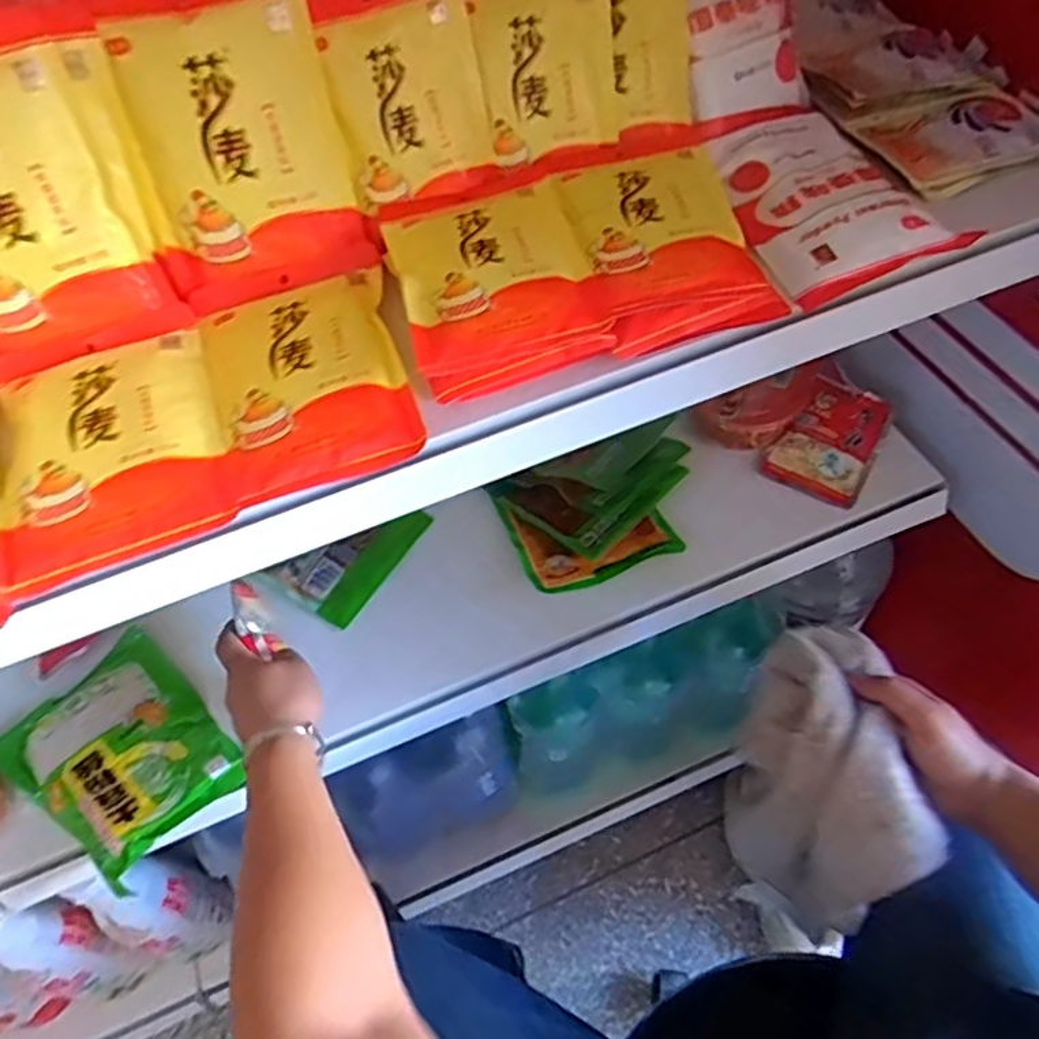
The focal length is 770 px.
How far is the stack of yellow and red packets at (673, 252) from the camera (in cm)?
45.2
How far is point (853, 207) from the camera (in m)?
0.477
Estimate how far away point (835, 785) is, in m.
0.539
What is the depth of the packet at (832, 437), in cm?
75.9
